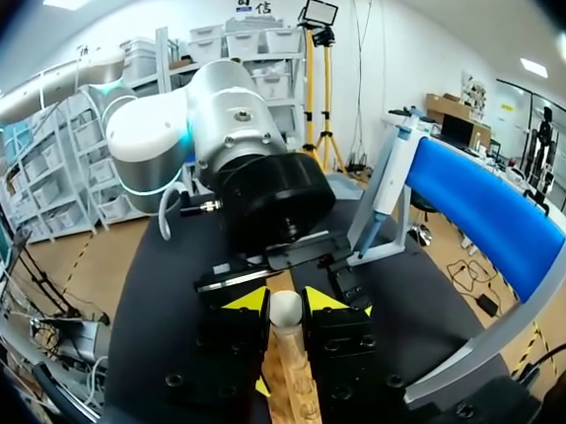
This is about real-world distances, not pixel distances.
- straight-line distance point (250, 134) to point (282, 287): 19 cm
- point (260, 176) or point (342, 267) in front: Point (260, 176)
- point (373, 163) distance from viewpoint: 272 cm
- spatial distance point (363, 363) to point (155, 277): 46 cm
- camera-nearest of point (155, 277) and point (282, 287): Point (282, 287)
